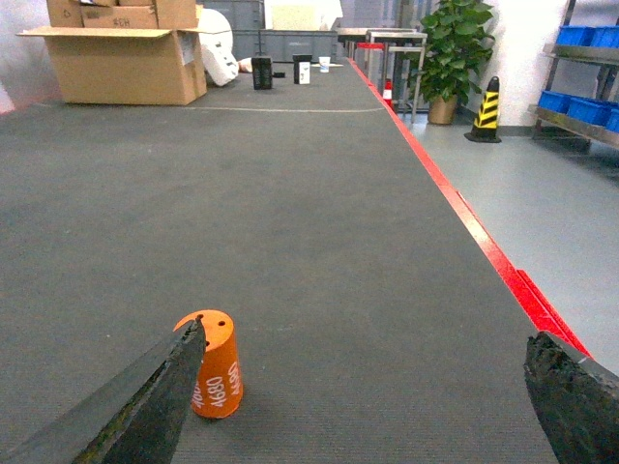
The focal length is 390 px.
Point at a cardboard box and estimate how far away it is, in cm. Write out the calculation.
Pixel: (98, 16)
Opposite edges: (82, 17), (156, 17)
Size in pixels = 156 - 82 = 74 px
Real size ≈ 25.9 cm
Distance = focal length * real size / size in pixels = 390 * 25.9 / 74 = 136.5 cm
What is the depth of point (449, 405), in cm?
32.9
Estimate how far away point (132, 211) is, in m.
0.65
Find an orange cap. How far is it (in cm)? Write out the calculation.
Pixel: (218, 393)
Opposite edges: (200, 311), (223, 416)
Size in pixels = sqrt((223 - 200)^2 + (416 - 311)^2) = 107 px
Real size ≈ 8.9 cm
Distance = focal length * real size / size in pixels = 390 * 8.9 / 107 = 32.4 cm
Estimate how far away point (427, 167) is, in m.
0.87
